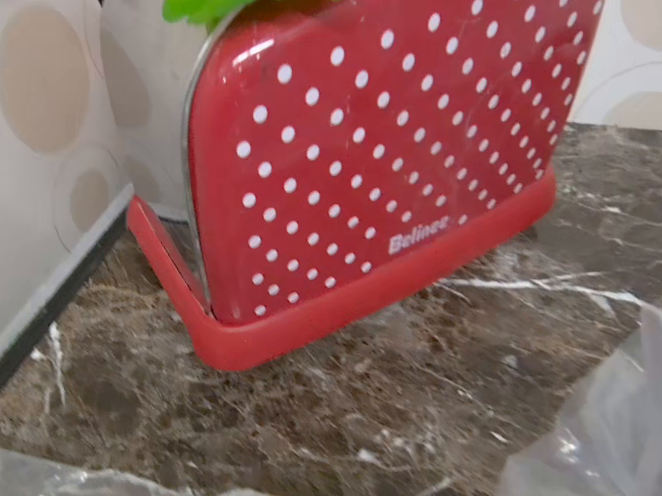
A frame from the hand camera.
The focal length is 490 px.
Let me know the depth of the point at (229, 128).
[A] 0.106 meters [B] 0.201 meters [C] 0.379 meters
B
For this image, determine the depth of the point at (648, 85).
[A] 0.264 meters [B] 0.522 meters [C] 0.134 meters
B
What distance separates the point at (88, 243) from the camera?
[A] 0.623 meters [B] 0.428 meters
B
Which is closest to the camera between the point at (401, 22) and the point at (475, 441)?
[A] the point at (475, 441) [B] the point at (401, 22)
B
